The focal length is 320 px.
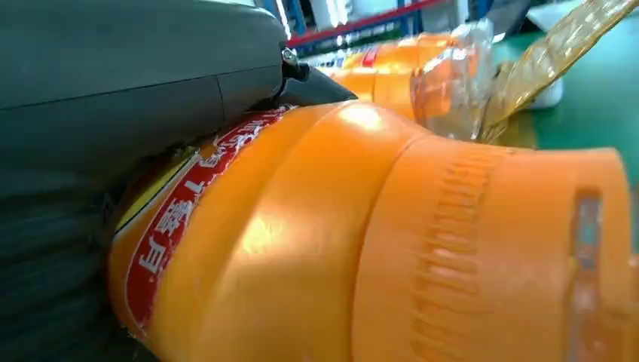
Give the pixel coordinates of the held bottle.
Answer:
(377, 249)

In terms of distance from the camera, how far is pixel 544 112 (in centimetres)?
24.0

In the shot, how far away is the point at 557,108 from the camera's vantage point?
0.789 feet
